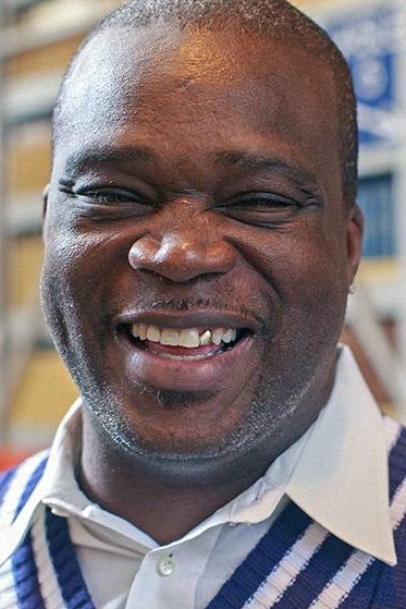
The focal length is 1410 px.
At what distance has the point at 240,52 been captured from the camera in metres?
1.09

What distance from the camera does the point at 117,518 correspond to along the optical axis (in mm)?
1184

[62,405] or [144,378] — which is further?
[62,405]

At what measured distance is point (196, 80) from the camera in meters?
1.08

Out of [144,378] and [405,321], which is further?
[405,321]

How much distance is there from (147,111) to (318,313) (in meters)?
0.20

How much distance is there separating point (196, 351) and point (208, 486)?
14 cm

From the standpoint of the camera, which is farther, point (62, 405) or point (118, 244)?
point (62, 405)

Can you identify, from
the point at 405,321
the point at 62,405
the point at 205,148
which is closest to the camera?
the point at 205,148

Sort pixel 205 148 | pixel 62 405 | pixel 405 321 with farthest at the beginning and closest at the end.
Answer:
pixel 62 405 → pixel 405 321 → pixel 205 148

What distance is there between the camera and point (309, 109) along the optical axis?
3.63 feet

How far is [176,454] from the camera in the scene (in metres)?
1.10

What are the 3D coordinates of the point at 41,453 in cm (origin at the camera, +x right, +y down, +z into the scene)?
(-16, 15, 142)

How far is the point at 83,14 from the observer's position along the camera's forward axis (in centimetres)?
416

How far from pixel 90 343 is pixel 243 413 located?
0.13 meters

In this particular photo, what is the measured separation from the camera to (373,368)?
321 cm

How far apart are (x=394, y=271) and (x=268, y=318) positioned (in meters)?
2.09

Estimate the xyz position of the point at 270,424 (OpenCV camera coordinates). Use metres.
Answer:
(0.05, 0.09, 1.11)

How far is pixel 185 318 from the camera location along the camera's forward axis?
1.07m

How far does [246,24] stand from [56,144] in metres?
0.19

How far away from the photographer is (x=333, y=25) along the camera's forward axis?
3.25m

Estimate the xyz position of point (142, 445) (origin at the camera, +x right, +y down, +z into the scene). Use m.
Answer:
(-0.05, 0.11, 1.10)

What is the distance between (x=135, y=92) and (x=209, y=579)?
0.40 metres
